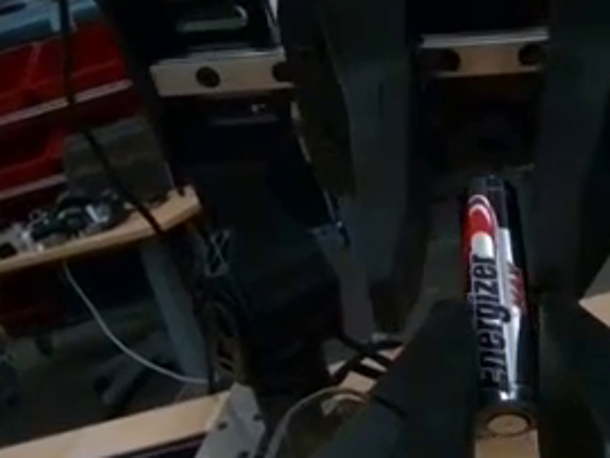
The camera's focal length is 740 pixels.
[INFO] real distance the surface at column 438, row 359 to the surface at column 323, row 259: 42.7cm
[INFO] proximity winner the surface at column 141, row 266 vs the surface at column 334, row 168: The surface at column 334, row 168
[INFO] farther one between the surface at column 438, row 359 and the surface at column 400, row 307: The surface at column 400, row 307
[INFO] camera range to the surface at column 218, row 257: 48.8cm
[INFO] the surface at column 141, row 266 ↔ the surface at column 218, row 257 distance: 243.0cm
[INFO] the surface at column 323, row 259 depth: 50.9cm
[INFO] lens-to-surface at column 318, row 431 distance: 50.8cm
